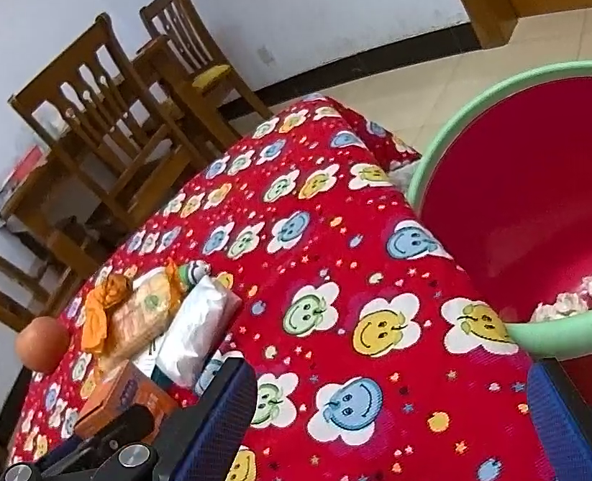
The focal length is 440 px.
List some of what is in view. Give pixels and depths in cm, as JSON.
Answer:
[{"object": "red bin", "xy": [586, 215], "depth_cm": 36.4}]

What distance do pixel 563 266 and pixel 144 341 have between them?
39.8 cm

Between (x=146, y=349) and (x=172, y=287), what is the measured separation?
0.053 metres

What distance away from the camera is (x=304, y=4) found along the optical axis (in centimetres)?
181.0

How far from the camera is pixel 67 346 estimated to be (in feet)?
1.680

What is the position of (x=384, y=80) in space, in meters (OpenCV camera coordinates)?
(0.363, -0.701, 1.825)

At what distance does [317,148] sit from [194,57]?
179.6 centimetres

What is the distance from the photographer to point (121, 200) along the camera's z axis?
1.385 m

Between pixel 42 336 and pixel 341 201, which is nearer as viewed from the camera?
pixel 341 201

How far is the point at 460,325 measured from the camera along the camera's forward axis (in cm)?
18.0

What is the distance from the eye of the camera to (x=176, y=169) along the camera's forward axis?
1.462 meters

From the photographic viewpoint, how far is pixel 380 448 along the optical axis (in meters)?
0.166

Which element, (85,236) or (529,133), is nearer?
(529,133)

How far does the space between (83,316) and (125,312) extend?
278 millimetres

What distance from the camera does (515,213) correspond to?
0.376 m

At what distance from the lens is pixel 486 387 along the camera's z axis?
0.496 feet

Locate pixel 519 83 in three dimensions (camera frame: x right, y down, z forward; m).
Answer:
(0.176, -0.131, 0.313)
